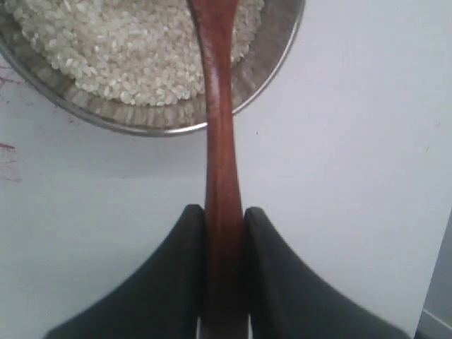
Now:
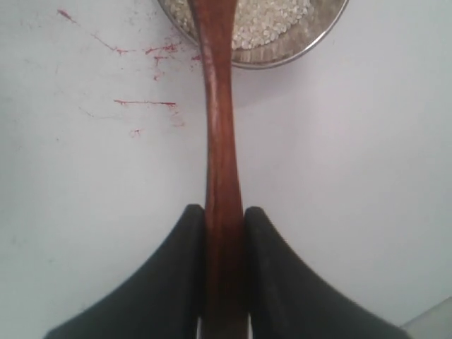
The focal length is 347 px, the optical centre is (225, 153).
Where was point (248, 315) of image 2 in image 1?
on the gripper
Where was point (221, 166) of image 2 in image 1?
moved
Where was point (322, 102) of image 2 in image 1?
hidden
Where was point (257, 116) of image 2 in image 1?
[140, 195]
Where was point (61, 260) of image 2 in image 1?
out of view
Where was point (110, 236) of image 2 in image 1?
out of view
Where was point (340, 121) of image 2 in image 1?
hidden
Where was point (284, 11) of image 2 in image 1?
[190, 74]
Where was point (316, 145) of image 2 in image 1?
hidden
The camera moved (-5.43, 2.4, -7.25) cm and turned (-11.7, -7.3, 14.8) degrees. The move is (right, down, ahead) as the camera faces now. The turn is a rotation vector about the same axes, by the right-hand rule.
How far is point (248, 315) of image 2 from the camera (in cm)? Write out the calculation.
Match in image 1: it moves with the camera, so can't triangulate
Estimated depth ≈ 10.1 cm
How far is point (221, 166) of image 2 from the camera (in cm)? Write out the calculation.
Match in image 1: it moved, so can't triangulate
Estimated depth ≈ 10.0 cm
